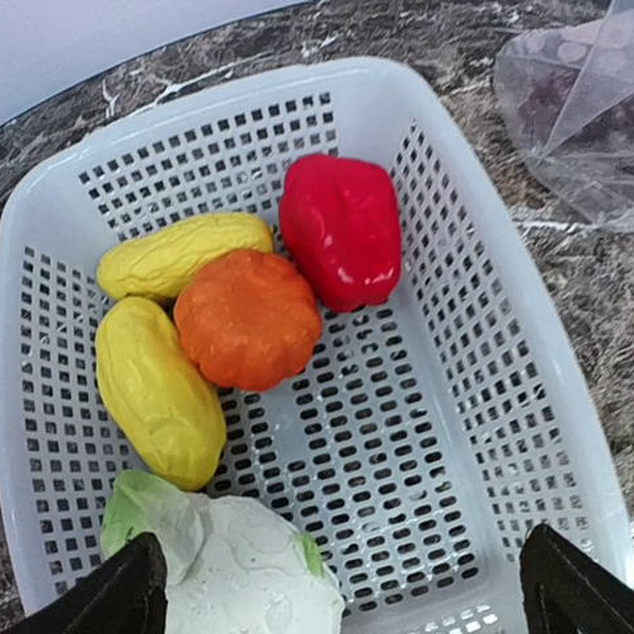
Prompt: Quick check: if the gripper pushes 300 millimeters straight ahead, do the fingertips stop short of the basket at (435, 432)? Format: JSON
Response: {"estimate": false}

Prompt: Would the basket at (435, 432) need to move right or left in this photo to end up aligned with the gripper? Format: JSON
Response: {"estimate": "left"}

Prompt: In this photo, would you say the basket at (435, 432) is down or up from the red pepper? Format: JSON
Response: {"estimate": "down"}

Prompt: Is the red pepper found to the left or right of the basket at (435, 432) in this wrist-cam image? Format: JSON
Response: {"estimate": "left"}

Prompt: fingertips short of the red pepper after moving the gripper 120 millimeters forward? Format: JSON
Response: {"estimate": true}

